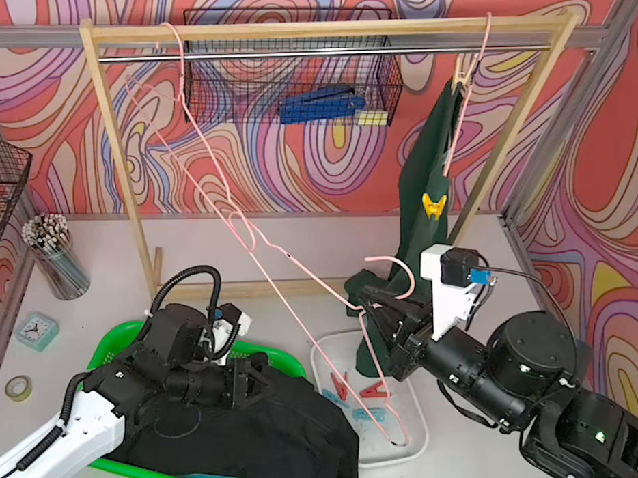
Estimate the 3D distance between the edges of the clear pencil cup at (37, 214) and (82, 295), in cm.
19.9
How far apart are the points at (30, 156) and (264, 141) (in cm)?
48.7
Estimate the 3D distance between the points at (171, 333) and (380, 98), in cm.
60.7
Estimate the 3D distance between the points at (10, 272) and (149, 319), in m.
0.708
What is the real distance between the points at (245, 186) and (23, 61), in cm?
53.1
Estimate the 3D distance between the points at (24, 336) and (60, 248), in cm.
19.5
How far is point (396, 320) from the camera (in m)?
0.539
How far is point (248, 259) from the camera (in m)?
0.706
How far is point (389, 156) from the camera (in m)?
1.143
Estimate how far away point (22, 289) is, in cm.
110.8
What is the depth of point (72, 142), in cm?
110.3
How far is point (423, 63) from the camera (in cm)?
98.0
